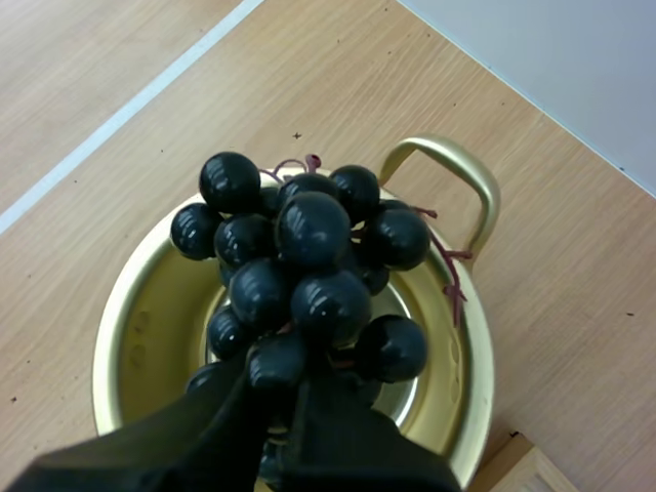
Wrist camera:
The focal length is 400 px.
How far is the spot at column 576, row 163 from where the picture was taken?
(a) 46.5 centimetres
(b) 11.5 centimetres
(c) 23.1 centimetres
c

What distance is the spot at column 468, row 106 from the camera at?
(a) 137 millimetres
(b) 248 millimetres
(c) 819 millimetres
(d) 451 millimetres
b

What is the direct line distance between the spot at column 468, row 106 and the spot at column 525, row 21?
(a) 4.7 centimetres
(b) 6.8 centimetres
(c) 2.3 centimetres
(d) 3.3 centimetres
b

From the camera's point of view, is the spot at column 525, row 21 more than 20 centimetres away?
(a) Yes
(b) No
a

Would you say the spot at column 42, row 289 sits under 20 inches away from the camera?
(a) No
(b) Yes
b

